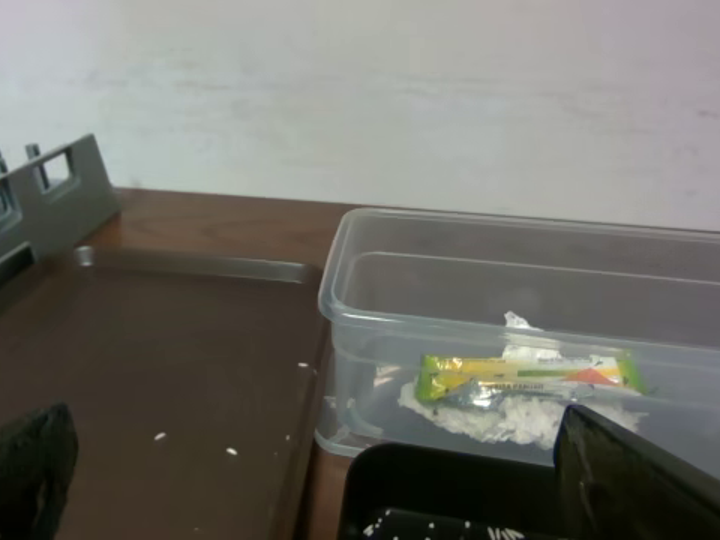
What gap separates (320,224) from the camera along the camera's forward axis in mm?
571

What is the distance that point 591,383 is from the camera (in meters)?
0.293

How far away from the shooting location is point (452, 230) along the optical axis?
0.352m

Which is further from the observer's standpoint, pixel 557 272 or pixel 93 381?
pixel 557 272

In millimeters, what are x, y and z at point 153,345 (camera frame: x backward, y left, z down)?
(-366, 162, 59)

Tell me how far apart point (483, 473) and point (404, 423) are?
7.0 centimetres

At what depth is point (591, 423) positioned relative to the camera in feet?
0.293

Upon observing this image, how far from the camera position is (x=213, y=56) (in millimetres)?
556

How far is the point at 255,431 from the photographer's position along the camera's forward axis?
303 mm

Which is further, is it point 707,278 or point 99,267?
point 99,267

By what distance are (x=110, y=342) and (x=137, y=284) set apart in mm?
87

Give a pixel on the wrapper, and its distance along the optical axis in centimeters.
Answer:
(524, 377), 29.5 centimeters

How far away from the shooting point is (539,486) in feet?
0.821

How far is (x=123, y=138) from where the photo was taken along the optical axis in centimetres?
61.4

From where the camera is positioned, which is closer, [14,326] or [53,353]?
[53,353]

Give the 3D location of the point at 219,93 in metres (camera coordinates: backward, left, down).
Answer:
(-0.576, 0.171, -0.215)

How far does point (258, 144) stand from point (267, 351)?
1.072 ft

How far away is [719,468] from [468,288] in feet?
0.581
